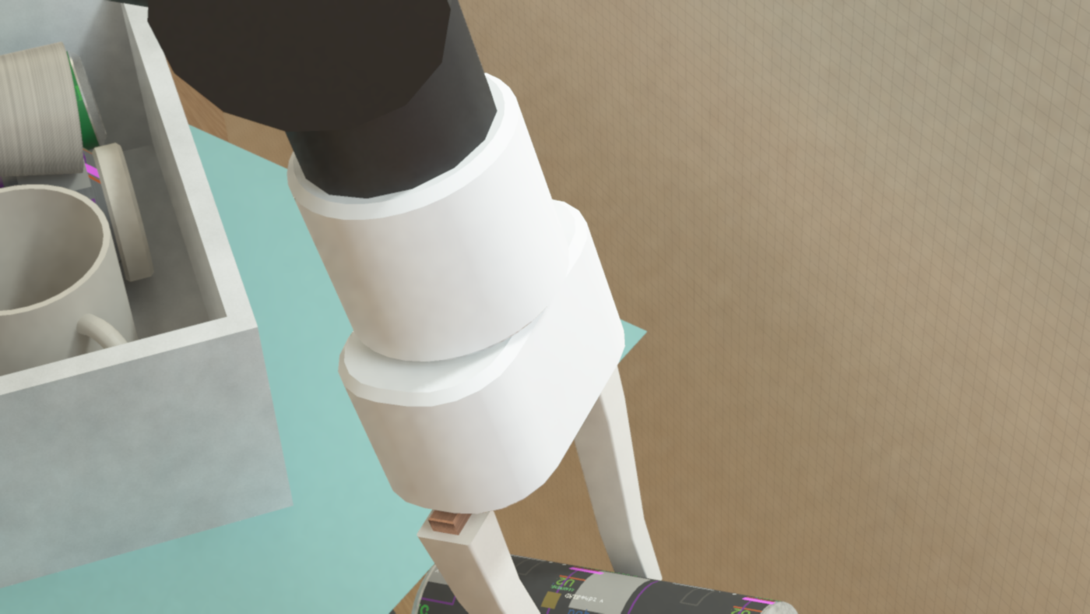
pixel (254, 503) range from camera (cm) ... 101.2
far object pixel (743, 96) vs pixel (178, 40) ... pixel (743, 96)
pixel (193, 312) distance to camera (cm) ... 111.6
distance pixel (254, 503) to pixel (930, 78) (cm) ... 38.2
